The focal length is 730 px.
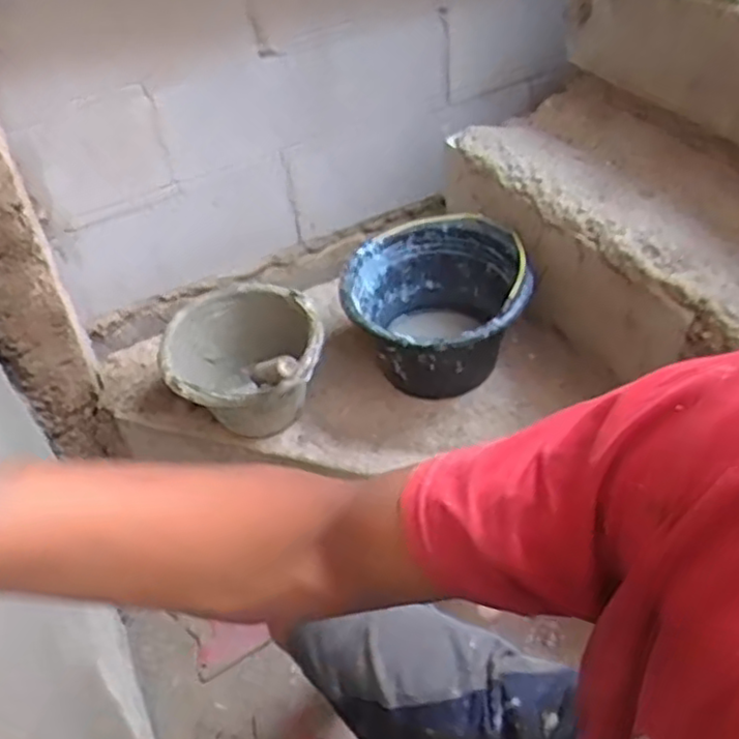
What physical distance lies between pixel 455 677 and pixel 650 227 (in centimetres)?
68.1

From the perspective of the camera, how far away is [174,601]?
14.79 inches

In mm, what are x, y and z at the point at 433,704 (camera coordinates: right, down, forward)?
(57, 299, 654)

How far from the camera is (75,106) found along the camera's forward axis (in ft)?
3.923

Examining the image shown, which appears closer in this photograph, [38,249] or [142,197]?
[38,249]

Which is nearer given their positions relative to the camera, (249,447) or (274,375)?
(274,375)

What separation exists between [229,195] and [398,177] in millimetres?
411

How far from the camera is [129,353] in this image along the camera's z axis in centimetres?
135.8

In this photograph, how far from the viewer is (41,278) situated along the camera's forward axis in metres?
1.105

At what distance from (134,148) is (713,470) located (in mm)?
1222

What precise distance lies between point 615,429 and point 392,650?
1.412 ft

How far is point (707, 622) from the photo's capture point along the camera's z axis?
0.276 m

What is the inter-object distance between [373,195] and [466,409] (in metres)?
0.656

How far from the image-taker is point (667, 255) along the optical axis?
3.291 ft

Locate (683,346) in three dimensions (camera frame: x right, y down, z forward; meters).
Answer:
(0.422, -0.031, 0.985)

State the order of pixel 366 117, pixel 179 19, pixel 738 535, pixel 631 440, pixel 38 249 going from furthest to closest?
1. pixel 366 117
2. pixel 179 19
3. pixel 38 249
4. pixel 631 440
5. pixel 738 535

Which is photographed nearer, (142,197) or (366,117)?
(142,197)

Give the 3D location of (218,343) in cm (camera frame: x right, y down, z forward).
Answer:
(-25.1, -4.4, 122.1)

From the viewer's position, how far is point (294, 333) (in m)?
1.242

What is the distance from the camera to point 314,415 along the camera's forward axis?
1.229 metres

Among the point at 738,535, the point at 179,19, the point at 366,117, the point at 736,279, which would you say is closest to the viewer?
the point at 738,535

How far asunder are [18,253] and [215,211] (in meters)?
0.447

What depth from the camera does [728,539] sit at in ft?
0.888
